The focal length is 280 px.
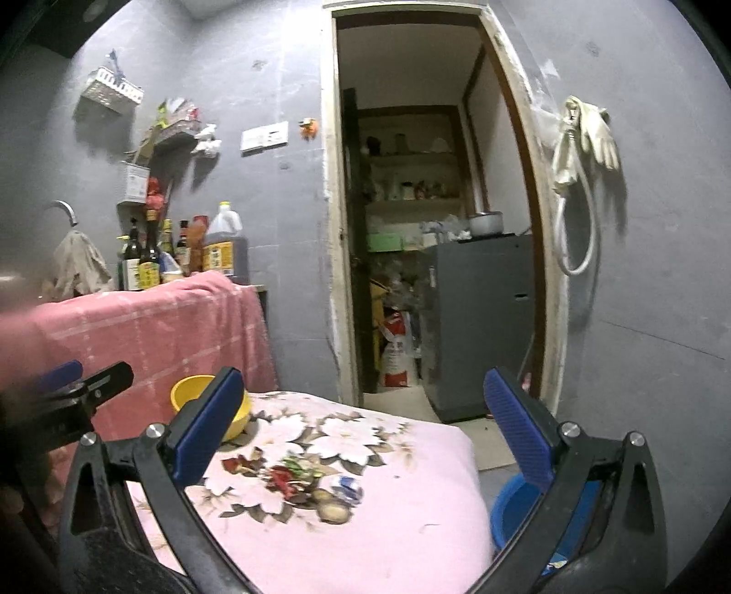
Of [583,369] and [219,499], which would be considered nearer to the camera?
[219,499]

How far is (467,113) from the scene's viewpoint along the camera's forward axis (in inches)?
68.99

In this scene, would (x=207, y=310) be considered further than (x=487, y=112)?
No

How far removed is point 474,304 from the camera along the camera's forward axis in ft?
3.73

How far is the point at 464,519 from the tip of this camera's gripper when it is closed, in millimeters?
267

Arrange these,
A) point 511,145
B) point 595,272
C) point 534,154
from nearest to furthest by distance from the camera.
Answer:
point 595,272 < point 534,154 < point 511,145

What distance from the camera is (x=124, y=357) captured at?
29.7 centimetres

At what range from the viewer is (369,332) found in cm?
167.9

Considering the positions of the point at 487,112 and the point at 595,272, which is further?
the point at 487,112

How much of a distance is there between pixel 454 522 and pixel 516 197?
149.1 cm

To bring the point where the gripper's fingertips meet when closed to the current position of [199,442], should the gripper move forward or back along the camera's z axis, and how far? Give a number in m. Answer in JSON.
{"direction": "back", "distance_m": 0.060}

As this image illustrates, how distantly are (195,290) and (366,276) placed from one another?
1236 mm

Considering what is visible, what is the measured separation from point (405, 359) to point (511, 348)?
2.396ft

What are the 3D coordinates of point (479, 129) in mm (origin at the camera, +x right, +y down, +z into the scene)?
(836, -1119, 1602)

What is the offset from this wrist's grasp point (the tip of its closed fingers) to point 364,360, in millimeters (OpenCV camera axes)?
(26, 390, 1536)

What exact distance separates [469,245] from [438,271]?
0.18m

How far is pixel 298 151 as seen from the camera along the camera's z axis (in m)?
0.81

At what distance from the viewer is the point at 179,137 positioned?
768 millimetres

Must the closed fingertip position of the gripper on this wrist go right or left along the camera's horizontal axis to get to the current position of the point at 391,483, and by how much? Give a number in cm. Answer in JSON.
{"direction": "right", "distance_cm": 3.9}

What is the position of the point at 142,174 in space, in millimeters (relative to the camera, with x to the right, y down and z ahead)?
(-799, -425, 731)

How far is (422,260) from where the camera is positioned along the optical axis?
1.46m

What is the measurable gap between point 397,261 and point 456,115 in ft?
4.32

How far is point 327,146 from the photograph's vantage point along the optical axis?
2.645ft

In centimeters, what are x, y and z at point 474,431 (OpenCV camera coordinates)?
(52.0, 64.6, 109.1)

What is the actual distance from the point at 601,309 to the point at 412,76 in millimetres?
1864

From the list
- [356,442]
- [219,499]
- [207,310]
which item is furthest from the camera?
[207,310]

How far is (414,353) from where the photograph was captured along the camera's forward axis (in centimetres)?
173.8
